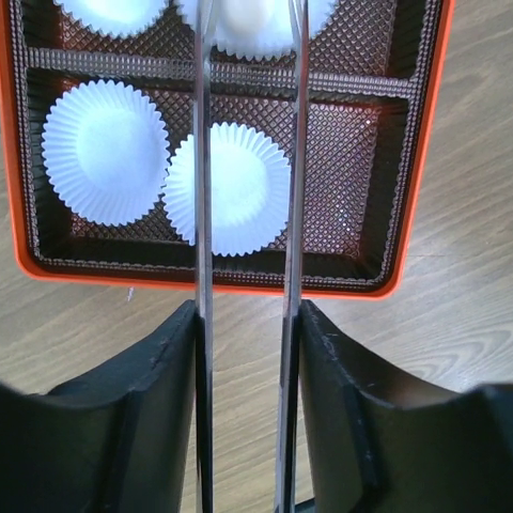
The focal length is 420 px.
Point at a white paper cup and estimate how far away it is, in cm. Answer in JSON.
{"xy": [105, 144], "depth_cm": 21.7}
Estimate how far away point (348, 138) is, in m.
0.24
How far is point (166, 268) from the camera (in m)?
0.23
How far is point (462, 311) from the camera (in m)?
0.29
